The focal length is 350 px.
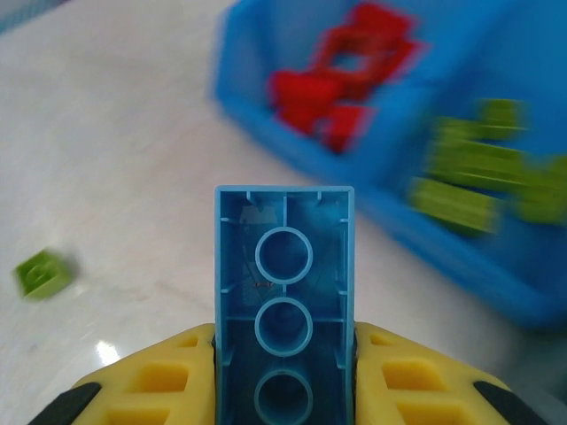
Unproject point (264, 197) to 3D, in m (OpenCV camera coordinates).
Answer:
(-0.004, -0.004, 0.084)

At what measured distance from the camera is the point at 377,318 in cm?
27.5

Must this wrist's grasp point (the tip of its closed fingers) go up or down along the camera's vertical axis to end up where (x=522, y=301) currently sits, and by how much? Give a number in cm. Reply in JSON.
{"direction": "down", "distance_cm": 2.0}

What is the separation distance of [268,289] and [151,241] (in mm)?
262

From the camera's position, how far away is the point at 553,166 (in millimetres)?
285

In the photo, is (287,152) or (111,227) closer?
(287,152)

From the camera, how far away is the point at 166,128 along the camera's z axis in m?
0.368

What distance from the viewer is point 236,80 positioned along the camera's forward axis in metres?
0.307

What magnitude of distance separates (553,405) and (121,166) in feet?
1.258

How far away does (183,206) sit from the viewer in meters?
0.330

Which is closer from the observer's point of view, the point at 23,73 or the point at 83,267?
the point at 83,267

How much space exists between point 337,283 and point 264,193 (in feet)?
0.089

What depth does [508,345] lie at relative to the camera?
258 mm

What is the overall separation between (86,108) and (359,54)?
305 millimetres

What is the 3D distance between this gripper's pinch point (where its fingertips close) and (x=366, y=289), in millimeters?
205

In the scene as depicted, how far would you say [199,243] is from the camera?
1.029 ft

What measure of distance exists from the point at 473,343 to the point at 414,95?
0.189 m

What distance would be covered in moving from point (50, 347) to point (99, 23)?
0.392 m

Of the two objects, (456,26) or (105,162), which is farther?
(105,162)

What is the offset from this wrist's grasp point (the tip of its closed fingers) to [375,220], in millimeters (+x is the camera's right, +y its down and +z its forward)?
(75, -30, 184)

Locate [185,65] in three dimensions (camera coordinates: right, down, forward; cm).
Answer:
(-10.9, -17.2, 40.1)

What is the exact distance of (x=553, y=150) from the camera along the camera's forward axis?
1.026 ft

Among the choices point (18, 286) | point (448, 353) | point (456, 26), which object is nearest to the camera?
point (456, 26)

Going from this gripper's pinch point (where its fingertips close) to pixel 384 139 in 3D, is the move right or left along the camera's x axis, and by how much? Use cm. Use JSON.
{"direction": "right", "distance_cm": 6.7}

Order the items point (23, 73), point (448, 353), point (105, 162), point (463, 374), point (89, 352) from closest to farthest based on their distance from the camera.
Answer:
point (463, 374)
point (448, 353)
point (89, 352)
point (105, 162)
point (23, 73)

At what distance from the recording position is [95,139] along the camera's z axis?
371mm

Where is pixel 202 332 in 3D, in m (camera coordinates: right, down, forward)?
(-0.018, 0.028, 0.083)
